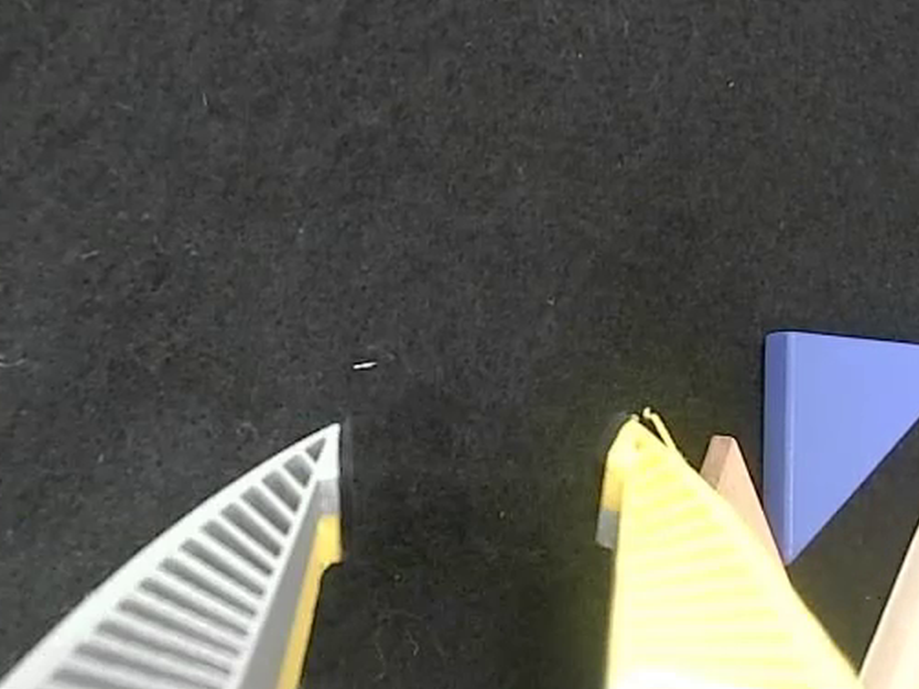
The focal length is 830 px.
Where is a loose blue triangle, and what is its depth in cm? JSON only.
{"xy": [843, 418], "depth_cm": 17.2}
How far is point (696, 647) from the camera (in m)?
0.085
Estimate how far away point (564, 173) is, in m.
0.171
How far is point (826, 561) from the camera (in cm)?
17.6
